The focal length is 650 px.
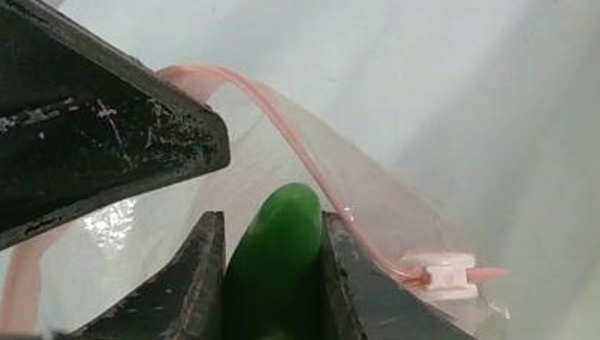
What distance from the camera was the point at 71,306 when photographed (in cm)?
45.5

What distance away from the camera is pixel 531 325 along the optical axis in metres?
0.388

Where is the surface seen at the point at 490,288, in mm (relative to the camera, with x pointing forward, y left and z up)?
(402, -116, -73)

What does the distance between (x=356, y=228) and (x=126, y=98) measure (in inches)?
12.22

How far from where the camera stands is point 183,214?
18.30 inches

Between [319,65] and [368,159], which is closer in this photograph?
[368,159]

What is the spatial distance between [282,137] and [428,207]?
0.392 feet

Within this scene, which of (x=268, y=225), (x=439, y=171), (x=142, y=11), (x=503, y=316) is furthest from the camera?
(x=142, y=11)

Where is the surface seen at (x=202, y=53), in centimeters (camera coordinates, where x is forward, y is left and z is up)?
(52.7, 8.1, 9.6)

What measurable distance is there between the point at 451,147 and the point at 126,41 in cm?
29.1

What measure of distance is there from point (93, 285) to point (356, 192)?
0.199m

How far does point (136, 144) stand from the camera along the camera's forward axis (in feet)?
0.456

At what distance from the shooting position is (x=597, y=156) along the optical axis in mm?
423

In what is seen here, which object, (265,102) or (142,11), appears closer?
(265,102)

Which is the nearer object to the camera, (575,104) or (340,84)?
(575,104)

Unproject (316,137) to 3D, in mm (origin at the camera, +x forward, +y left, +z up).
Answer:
(468, -11, 24)

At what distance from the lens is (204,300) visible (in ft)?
0.314

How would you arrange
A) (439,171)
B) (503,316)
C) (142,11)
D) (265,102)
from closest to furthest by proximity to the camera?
1. (503,316)
2. (439,171)
3. (265,102)
4. (142,11)

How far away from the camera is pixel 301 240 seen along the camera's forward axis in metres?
0.129

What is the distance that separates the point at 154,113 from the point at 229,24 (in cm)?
41.1

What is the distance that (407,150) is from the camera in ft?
1.484

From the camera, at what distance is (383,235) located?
0.427 metres

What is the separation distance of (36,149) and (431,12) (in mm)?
417
